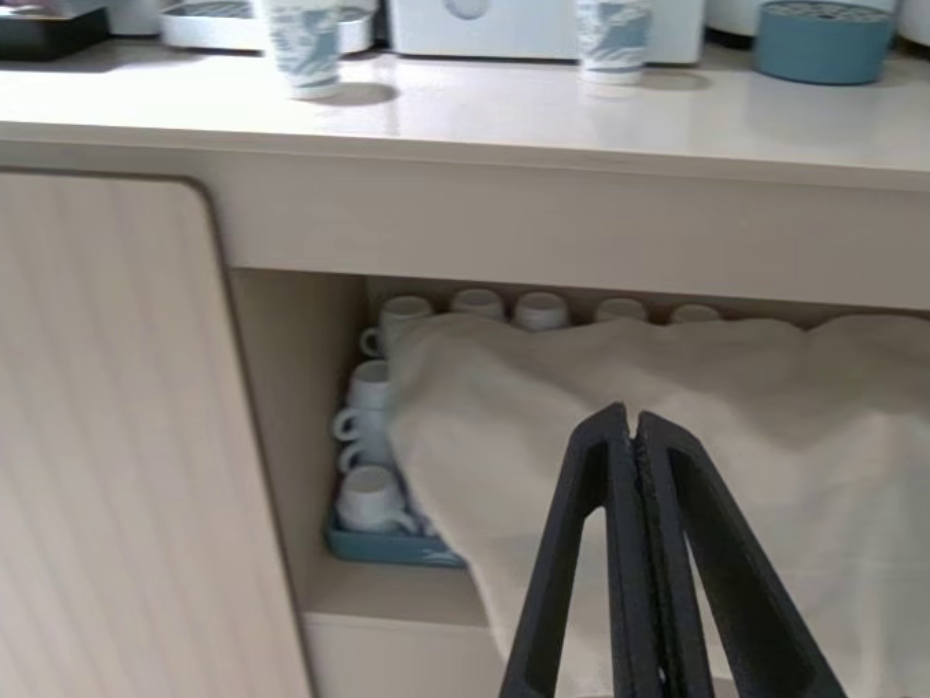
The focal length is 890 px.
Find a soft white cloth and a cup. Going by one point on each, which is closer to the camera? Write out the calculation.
Soft white cloth: pixel (879, 420), depth: about 85.9 cm
Cup: pixel (624, 18), depth: about 72.1 cm
Depths: 72.1 < 85.9
Closer to the camera: cup
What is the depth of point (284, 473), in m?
0.849
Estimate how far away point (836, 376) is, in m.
0.920
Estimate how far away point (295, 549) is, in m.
0.892
